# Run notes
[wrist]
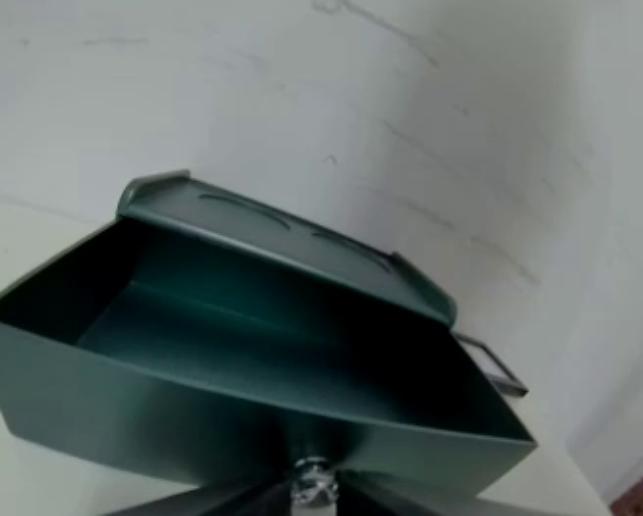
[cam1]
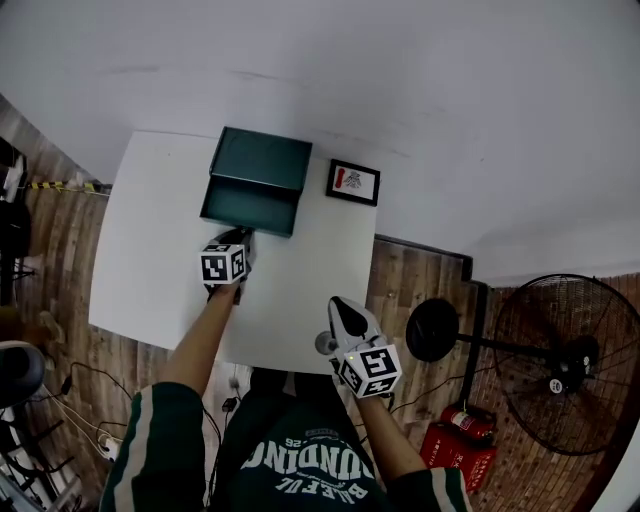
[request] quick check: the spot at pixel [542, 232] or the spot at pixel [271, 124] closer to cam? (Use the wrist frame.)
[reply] the spot at pixel [271, 124]
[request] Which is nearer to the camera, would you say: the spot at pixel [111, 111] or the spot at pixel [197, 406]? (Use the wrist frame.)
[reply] the spot at pixel [197, 406]
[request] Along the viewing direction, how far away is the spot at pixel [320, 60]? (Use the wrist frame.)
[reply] 10.6 inches
